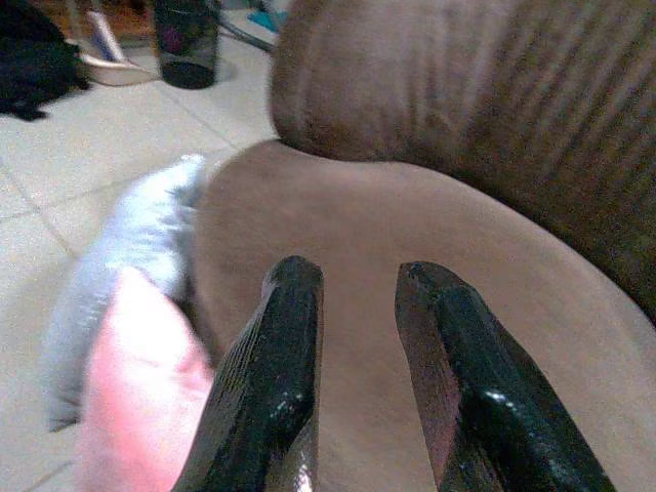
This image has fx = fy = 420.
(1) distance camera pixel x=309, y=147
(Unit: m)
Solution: roughly 0.607 metres
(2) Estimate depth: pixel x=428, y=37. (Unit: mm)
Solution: roughly 568 millimetres
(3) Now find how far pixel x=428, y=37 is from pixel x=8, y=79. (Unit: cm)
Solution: roughly 106.7 centimetres
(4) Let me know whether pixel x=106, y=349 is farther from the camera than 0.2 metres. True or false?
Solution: true
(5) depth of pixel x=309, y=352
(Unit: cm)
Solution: roughly 6.3 centimetres
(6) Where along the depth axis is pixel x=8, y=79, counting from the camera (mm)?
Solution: roughly 1042 millimetres
